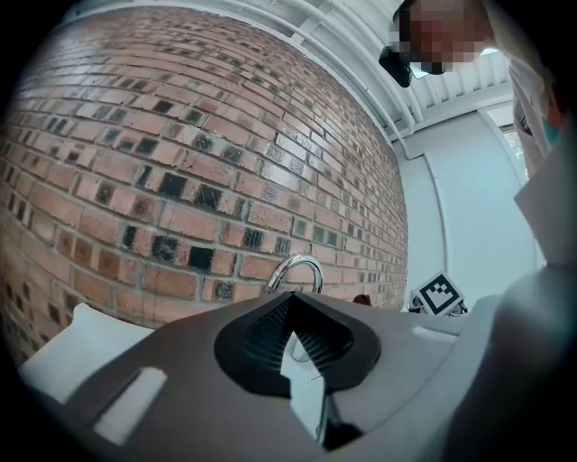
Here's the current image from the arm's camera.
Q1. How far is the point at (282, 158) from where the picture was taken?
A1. 36.6 centimeters

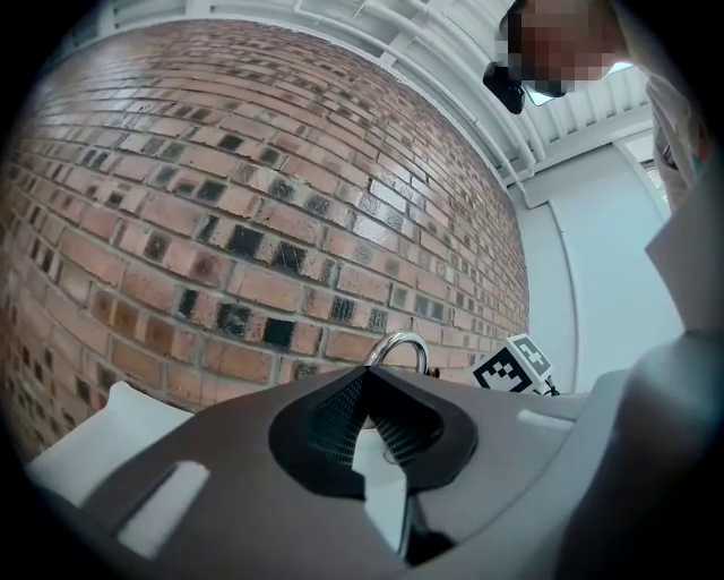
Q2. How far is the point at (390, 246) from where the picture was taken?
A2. 38.1 centimeters

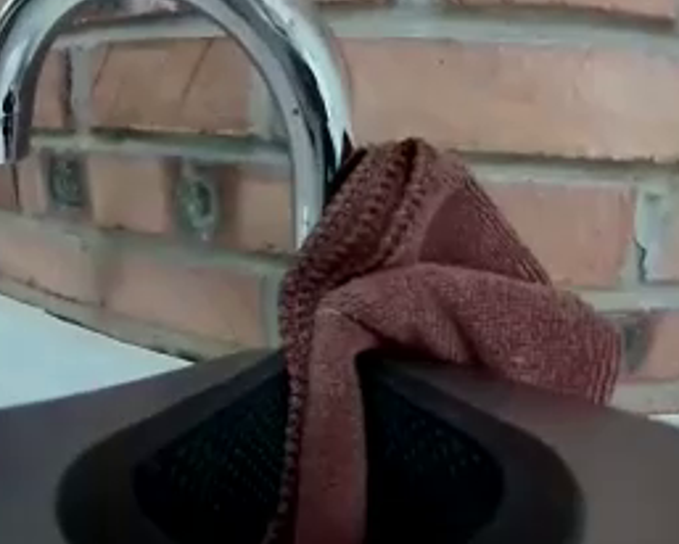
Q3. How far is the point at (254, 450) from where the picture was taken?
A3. 9.7 centimeters

